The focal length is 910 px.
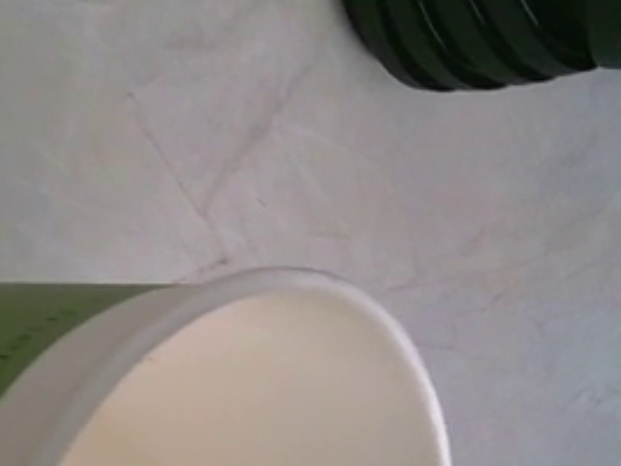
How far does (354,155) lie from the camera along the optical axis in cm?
30.7

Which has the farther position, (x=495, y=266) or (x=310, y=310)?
(x=495, y=266)

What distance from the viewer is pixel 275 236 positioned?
0.277 meters

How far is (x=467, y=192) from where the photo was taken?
37.2 cm

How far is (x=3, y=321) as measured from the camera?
0.114m

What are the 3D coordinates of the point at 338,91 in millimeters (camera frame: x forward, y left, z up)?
(298, -8, 46)

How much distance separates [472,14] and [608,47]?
39 millimetres

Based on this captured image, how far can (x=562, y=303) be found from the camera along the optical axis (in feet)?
1.494

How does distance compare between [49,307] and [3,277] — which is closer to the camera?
[49,307]

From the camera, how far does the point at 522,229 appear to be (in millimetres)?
414

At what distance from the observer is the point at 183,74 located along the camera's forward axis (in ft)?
0.792

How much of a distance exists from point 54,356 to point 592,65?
0.720 feet

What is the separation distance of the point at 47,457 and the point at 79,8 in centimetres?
15.1

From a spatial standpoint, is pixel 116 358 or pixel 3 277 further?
pixel 3 277

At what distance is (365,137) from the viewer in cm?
31.2

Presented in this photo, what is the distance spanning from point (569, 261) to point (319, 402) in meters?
0.340

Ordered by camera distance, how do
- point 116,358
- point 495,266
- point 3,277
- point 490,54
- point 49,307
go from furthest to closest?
1. point 495,266
2. point 490,54
3. point 3,277
4. point 49,307
5. point 116,358

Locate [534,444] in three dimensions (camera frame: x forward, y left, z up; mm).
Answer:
(442, -105, -100)

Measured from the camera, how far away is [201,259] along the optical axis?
252mm

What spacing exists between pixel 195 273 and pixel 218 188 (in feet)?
0.083

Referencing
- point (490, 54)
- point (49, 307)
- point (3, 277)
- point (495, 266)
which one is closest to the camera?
point (49, 307)

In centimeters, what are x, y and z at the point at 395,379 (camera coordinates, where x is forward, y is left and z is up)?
(13.7, -1.2, -2.2)

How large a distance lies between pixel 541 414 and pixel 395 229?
164mm
